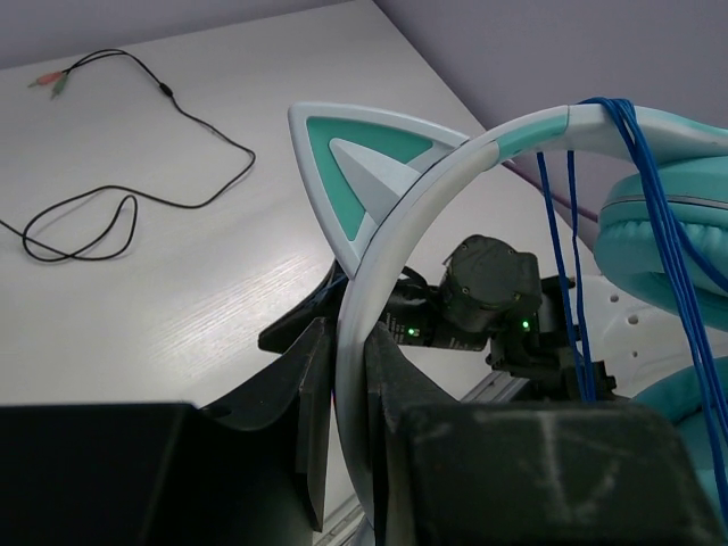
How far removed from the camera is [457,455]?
32 millimetres

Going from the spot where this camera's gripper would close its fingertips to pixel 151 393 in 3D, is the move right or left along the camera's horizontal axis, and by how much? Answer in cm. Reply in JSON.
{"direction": "left", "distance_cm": 22.4}

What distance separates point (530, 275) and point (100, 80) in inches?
24.89

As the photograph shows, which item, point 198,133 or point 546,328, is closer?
point 546,328

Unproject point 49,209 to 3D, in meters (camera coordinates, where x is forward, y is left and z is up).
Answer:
(0.513, 0.370, 0.081)

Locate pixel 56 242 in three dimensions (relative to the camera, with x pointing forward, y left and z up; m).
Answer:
(0.505, 0.357, 0.042)

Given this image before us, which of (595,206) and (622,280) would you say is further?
(595,206)

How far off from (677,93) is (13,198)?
0.846 meters

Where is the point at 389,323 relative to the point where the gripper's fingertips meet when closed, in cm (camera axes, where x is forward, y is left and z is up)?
(22.6, -2.5, -2.1)

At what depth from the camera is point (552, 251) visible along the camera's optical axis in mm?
742

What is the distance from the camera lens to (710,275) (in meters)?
0.128

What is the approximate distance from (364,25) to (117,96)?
1.547ft

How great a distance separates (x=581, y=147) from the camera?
135mm

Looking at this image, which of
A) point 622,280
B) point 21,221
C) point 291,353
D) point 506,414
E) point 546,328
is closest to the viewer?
point 506,414

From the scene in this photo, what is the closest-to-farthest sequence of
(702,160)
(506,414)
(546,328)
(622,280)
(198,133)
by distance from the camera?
1. (506,414)
2. (702,160)
3. (622,280)
4. (546,328)
5. (198,133)

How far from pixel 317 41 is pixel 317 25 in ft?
0.144

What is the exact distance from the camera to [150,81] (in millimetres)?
638

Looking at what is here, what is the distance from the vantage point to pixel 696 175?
0.424 feet

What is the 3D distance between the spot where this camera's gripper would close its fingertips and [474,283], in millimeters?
185

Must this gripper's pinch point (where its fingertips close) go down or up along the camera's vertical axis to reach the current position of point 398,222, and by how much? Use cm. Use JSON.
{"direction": "up", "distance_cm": 3.2}

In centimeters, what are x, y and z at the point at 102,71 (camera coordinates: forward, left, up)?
(62.1, 37.3, 29.4)

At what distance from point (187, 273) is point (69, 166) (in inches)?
7.95

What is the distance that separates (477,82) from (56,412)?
2.914ft

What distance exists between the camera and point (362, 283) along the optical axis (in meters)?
0.125

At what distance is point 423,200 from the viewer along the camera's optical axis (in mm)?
126

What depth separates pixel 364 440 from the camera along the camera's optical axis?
0.122 m

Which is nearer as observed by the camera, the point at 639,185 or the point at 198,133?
the point at 639,185
